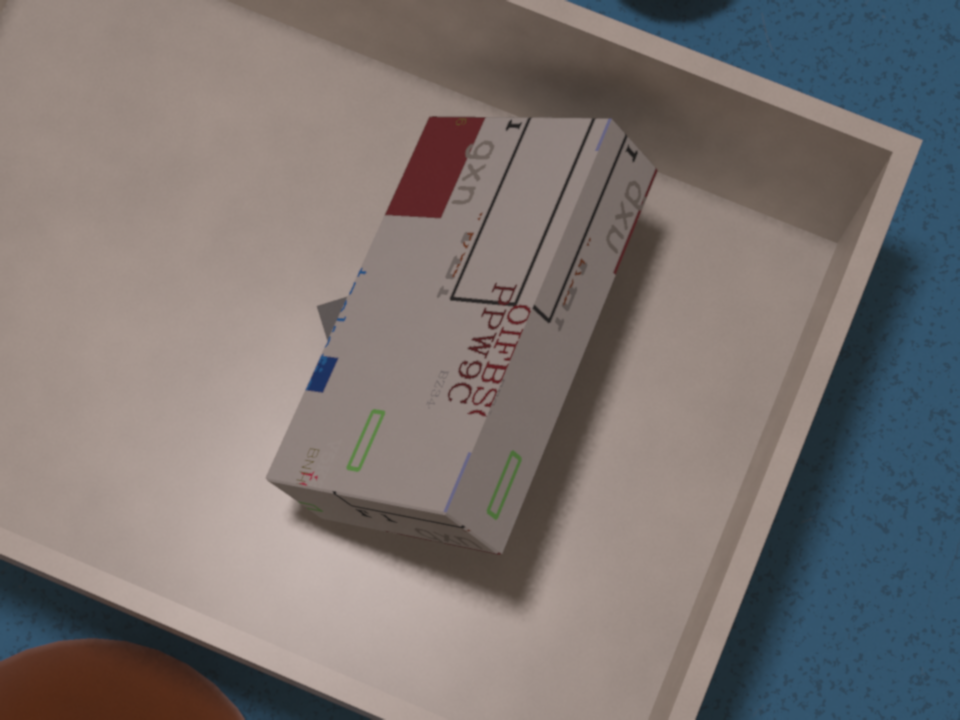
Let me check the distance from the point at [641, 339] to the point at [677, 451]. Report lengths in metres.
Straight line: 0.048 meters.

How far away does the box at [465, 328] sit from the point where this was shot in metres?
Roughly 0.716 meters from the viewpoint.

What's the distance from my viewpoint to the point at [13, 331] in metres?
Estimated at 0.807 meters.

Where along the depth axis is the point at [471, 44], counting from the camera in metres?
Around 0.768 meters.

how far the box at [465, 328] from the point at [714, 473]
Report lengths in metres.
Close to 0.137 meters.

How much distance separates the camera from the point at [641, 339] in metres?
It's about 0.804 meters away.

Depth to the point at [88, 351], please. Report lengths in metres.
Close to 0.805 meters.

Could you estimate how far the point at [335, 542] is from the camera in metres?
The point at [335, 542] sits about 0.787 meters away.

